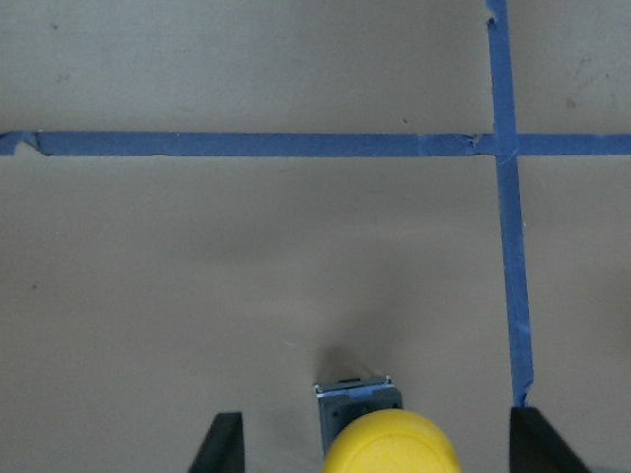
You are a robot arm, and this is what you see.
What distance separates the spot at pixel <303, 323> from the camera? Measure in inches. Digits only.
9
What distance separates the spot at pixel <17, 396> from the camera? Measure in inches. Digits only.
8
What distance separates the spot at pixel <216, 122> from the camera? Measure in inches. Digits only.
9
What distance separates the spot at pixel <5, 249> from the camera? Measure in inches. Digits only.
8
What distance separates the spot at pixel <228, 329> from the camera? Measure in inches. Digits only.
8
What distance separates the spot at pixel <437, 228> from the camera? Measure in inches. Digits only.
9
